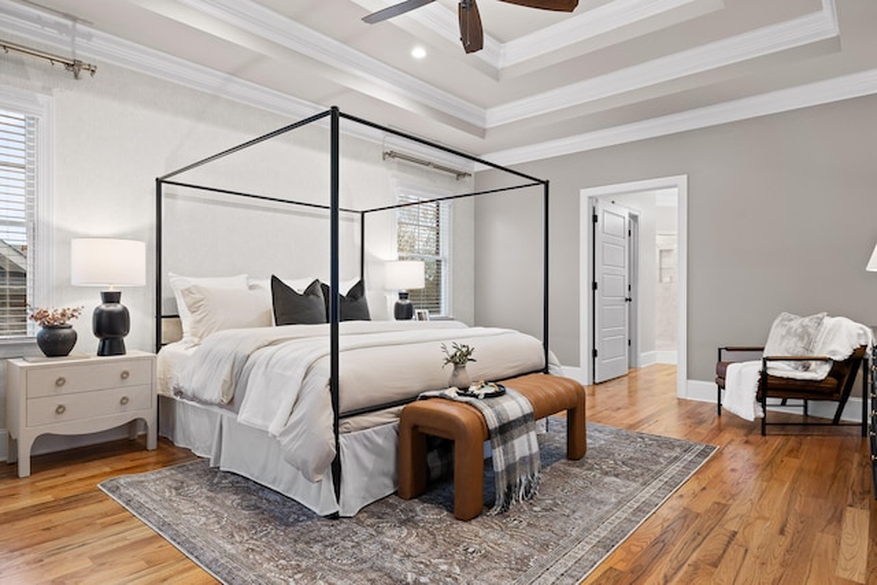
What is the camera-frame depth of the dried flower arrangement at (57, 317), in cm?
300.8
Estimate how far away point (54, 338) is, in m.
2.988
